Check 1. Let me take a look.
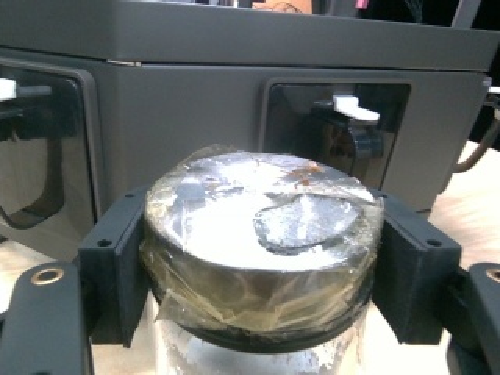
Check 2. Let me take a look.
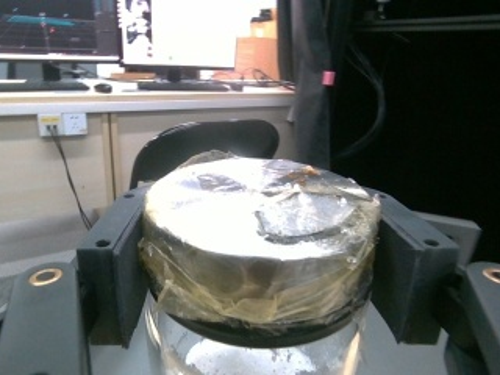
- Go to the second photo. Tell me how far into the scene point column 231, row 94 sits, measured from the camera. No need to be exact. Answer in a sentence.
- In camera coordinates, point column 231, row 94 has a depth of 1.66 m.
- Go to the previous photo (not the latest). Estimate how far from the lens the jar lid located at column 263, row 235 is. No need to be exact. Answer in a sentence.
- The distance between the camera and the jar lid located at column 263, row 235 comes out to 0.07 m.
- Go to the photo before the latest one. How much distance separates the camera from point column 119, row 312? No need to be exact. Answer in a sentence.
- The distance from the camera to point column 119, row 312 is 0.07 m.
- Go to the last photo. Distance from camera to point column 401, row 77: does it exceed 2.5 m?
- no
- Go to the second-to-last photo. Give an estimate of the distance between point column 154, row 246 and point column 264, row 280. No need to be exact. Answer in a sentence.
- The distance of point column 154, row 246 from point column 264, row 280 is about 0.03 m.
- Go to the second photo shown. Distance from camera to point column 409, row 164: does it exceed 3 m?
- no
